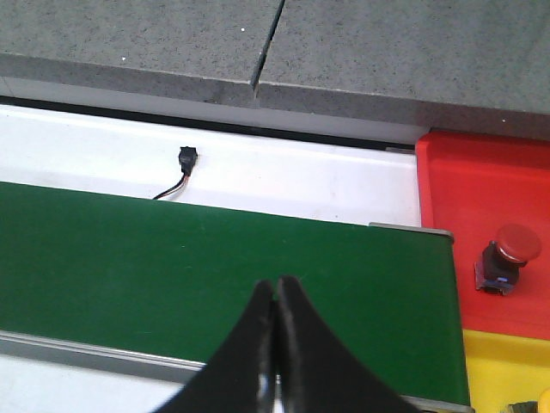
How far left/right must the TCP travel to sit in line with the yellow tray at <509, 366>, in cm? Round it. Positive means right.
21

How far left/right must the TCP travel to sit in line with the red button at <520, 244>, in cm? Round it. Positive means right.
22

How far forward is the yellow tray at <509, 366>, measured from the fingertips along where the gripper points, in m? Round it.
0.20

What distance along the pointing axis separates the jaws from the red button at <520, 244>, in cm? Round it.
23

